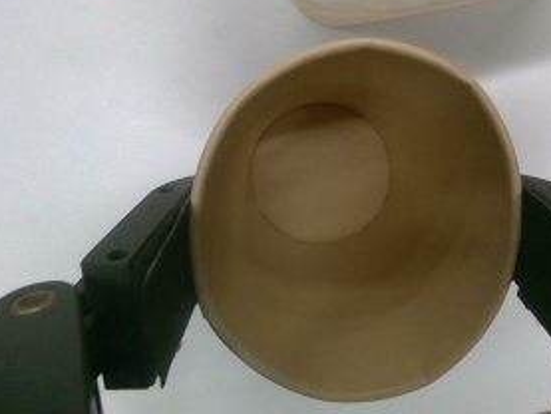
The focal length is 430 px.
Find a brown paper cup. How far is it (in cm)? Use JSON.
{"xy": [345, 225], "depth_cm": 16.4}
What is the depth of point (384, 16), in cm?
21.3
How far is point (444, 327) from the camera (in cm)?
9.3
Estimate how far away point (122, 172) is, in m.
0.223
